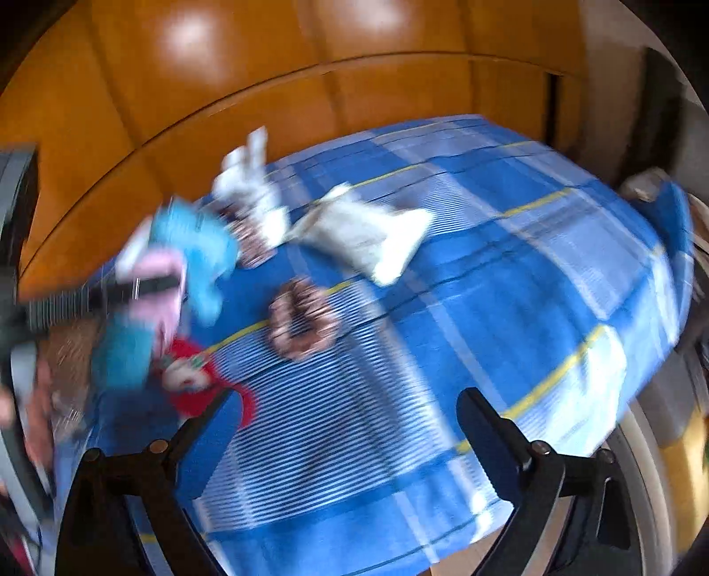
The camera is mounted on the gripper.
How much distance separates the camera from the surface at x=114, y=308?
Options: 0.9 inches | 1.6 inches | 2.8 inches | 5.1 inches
5.1 inches
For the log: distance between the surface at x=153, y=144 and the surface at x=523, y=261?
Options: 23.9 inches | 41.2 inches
23.9 inches
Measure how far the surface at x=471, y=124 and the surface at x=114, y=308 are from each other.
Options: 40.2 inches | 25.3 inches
25.3 inches
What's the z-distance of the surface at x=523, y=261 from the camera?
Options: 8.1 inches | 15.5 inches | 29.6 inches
8.1 inches
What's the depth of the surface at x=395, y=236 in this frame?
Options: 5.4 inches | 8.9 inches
8.9 inches
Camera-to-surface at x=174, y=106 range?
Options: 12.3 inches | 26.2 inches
12.3 inches
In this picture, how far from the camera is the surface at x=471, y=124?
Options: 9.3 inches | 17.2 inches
17.2 inches
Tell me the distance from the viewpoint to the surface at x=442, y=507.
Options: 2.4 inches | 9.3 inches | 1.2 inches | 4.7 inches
4.7 inches
